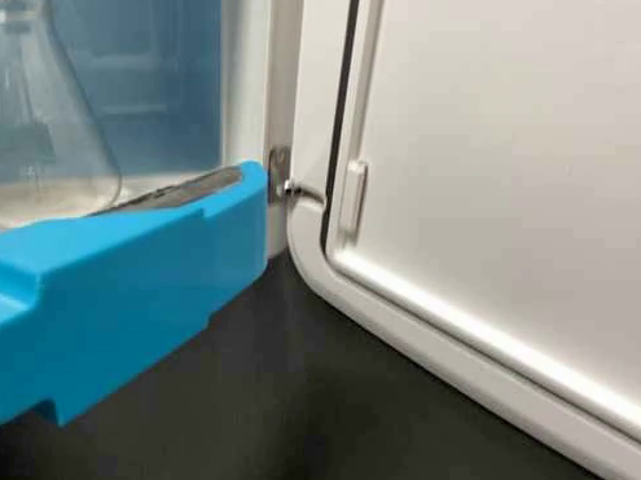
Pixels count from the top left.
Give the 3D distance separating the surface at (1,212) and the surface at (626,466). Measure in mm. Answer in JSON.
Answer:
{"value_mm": 293}
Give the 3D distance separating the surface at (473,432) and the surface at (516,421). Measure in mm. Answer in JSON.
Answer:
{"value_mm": 19}
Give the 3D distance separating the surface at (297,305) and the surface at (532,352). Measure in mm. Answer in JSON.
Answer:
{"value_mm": 117}
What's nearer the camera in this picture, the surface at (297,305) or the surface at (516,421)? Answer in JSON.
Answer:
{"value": "surface at (516,421)"}
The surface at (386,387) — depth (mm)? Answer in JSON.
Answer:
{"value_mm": 247}
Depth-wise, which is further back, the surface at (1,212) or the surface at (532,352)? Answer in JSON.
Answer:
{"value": "surface at (1,212)"}
